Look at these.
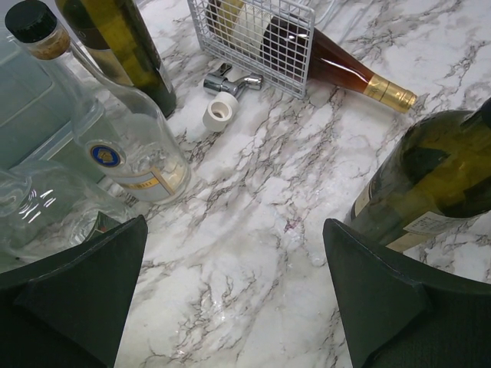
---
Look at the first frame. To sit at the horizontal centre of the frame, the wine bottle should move left.
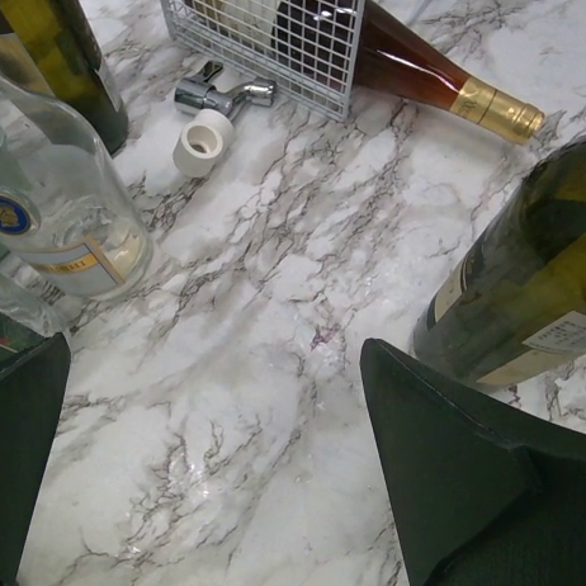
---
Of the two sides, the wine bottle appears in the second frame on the right.
